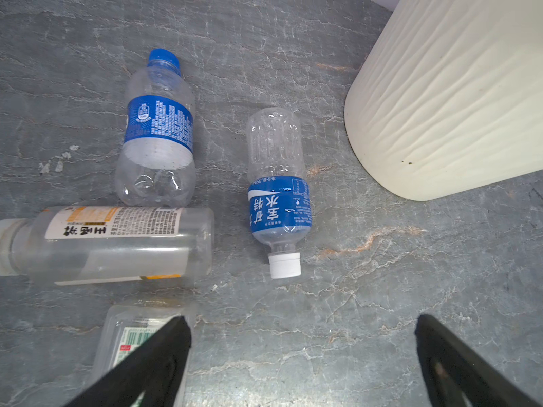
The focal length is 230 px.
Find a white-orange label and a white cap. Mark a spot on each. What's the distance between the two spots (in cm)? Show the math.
White-orange label: pixel (79, 222), depth ≈ 16.8 cm
White cap: pixel (285, 263), depth ≈ 21.6 cm
Difference across the image ≈ 15.5 cm
Depth difference = 21.6 - 16.8 = 4.8 cm
Total distance = √(difference across the image² + depth difference²) = √(15.5² + 4.8²) = 16.2 cm
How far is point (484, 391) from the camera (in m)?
0.061
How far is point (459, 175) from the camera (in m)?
0.247
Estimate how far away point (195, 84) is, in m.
0.286
